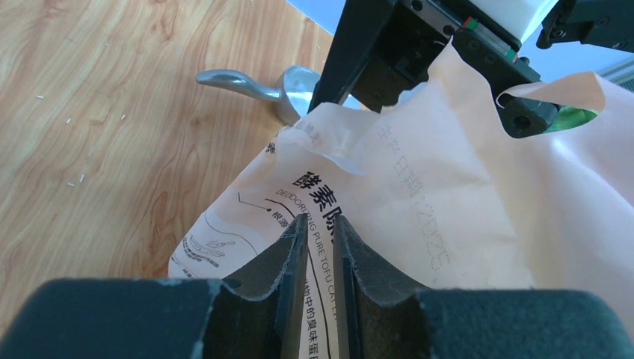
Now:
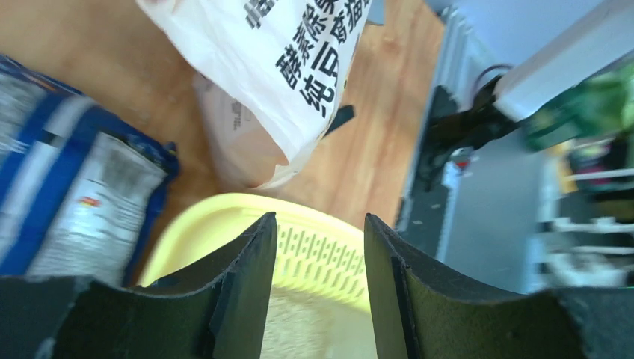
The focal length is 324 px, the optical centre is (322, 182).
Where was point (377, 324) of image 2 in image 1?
on the gripper
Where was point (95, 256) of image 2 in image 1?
out of view
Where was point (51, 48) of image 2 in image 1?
out of view
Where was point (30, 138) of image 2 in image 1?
out of view
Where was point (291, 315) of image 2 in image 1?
out of view
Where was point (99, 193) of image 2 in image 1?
out of view
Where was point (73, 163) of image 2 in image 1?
out of view
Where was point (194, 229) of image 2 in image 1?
out of view
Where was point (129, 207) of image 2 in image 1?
out of view
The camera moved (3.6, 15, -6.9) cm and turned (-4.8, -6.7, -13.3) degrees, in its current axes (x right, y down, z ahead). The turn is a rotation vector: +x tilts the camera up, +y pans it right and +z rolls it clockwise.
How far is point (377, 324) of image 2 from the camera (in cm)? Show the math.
In image 1: it moves with the camera, so can't triangulate
Depth ~ 11.4 cm
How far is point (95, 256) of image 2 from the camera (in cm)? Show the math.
In image 1: out of view, so can't triangulate
Depth ~ 23.2 cm
